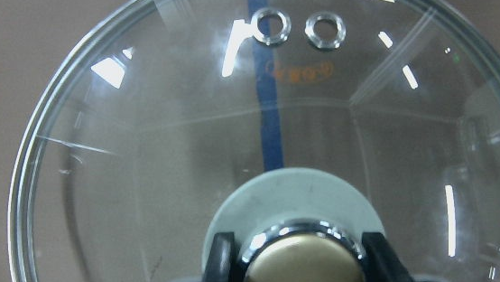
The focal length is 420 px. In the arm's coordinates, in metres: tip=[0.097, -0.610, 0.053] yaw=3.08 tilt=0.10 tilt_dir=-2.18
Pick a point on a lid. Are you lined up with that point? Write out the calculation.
Lid: at (251, 66)
Where the gripper would land: (300, 255)
Error right in the image ~ -0.018 m
Error up in the image ~ 0.075 m
Image right, in the arm's axes = (cos(yaw), sin(yaw)) = (cos(3.08), sin(3.08)) = (-0.998, 0.062)
Image up, in the arm's axes = (-sin(yaw), cos(yaw)) = (-0.062, -0.998)
Move = error right * image right + error up * image up = -0.018 * (-0.998, 0.062) + 0.075 * (-0.062, -0.998) = (0.013, -0.076) m
New position = tip + move = (0.097, -0.610) + (0.013, -0.076) = (0.110, -0.686) m
Length of the move = sqrt(0.013**2 + (-0.076)**2) = 0.077 m
Lined up (within 0.02 m)? 0.077 >= 0.02, so no
